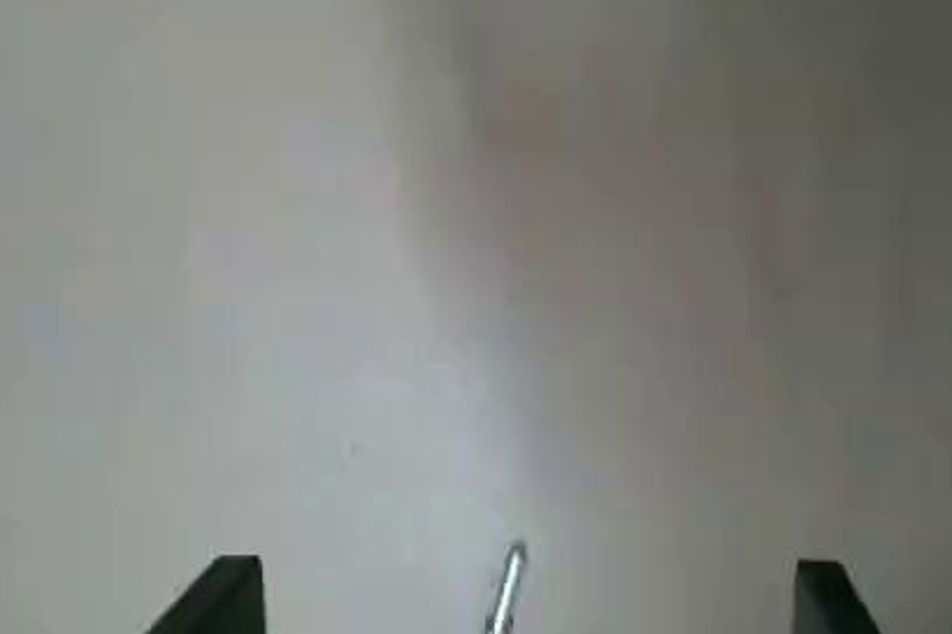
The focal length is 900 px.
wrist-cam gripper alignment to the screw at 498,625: left by 22 millimeters / down by 83 millimeters
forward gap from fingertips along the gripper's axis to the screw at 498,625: 134 millimeters
